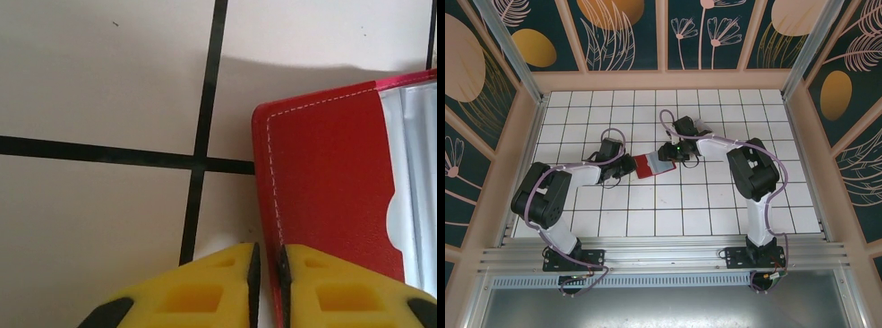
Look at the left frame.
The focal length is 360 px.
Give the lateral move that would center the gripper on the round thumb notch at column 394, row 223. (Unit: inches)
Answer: 1.8 inches right
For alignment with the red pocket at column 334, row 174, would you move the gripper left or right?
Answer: right
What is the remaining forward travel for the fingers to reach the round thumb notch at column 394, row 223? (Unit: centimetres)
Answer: about 3.2 centimetres
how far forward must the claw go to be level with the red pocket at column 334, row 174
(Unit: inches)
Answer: about 0.9 inches
